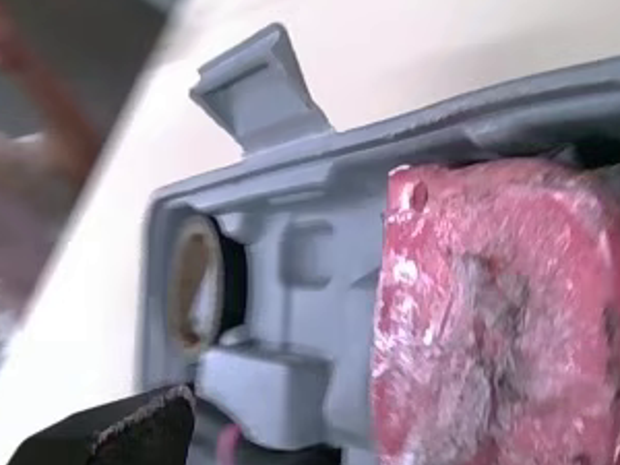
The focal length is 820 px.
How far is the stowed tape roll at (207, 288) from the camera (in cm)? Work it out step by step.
Real span ~ 3.3 cm
Edges: (207, 215), (207, 348)
Span in the image = 348 - 215 = 133 px
Distance = focal length * real span / span in the image = 820 * 3.3 / 133 = 20.3 cm
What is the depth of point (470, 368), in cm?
10.4
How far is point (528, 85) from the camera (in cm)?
10.1
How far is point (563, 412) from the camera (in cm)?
9.0
